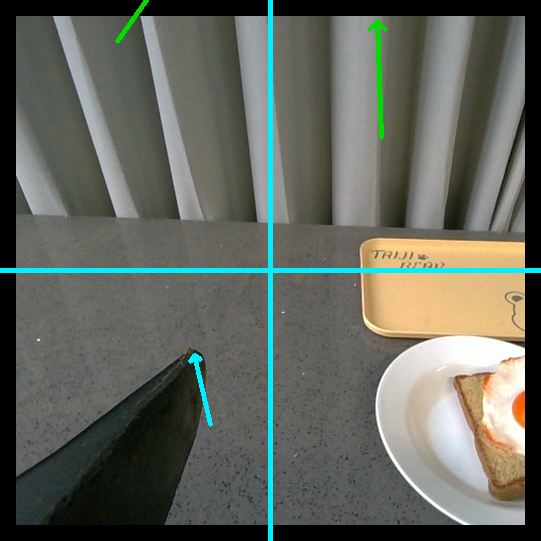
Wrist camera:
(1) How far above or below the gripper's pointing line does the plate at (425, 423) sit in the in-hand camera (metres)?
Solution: Down: 0.235 m
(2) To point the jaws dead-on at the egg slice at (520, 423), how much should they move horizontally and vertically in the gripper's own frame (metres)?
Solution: Right: 0.135 m, then down: 0.191 m
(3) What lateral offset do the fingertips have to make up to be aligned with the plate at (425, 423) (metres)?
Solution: Right: 0.073 m
